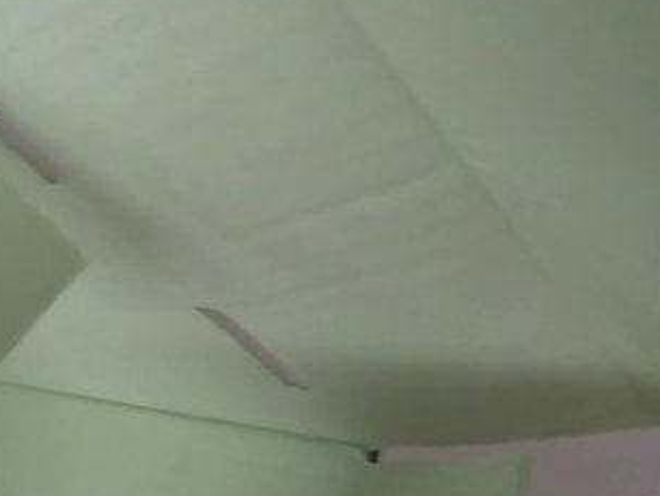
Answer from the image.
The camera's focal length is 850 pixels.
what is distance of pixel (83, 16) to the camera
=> 0.070m
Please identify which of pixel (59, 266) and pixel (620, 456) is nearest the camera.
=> pixel (59, 266)
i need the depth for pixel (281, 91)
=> 0.070m
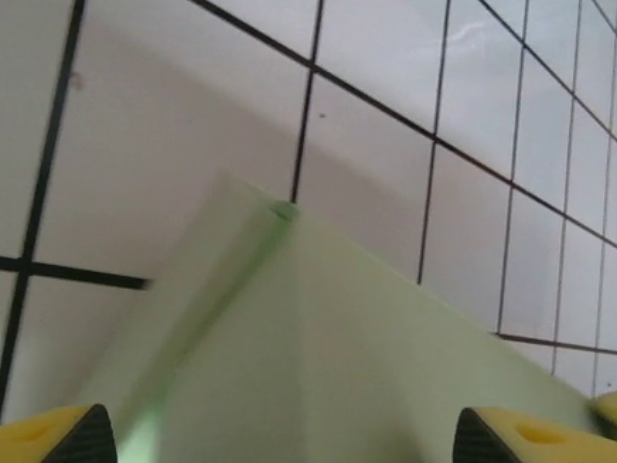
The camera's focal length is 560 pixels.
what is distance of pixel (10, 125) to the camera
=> 0.147m
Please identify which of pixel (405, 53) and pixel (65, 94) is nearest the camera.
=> pixel (65, 94)
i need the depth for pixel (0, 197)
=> 0.145m
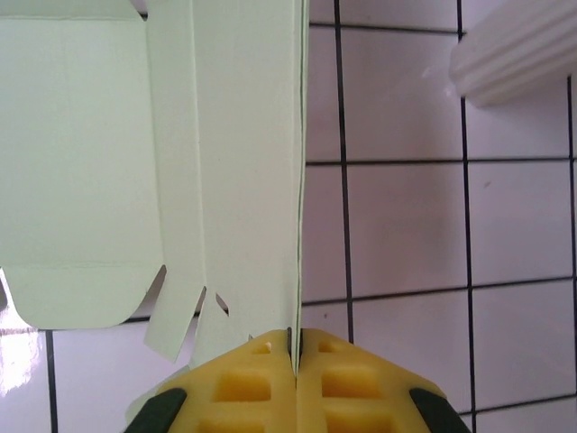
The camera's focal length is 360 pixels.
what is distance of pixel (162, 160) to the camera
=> 0.216m
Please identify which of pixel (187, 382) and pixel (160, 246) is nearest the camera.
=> pixel (187, 382)
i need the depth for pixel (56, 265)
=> 0.219m
